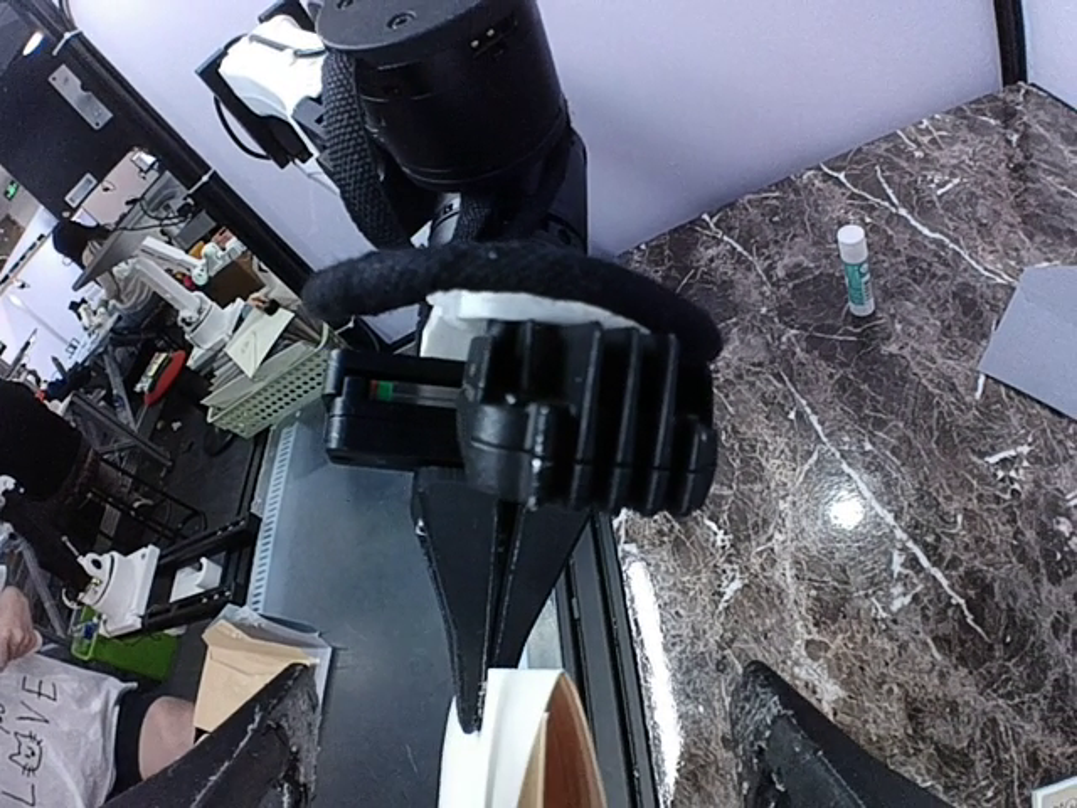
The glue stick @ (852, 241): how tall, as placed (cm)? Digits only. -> 8.7
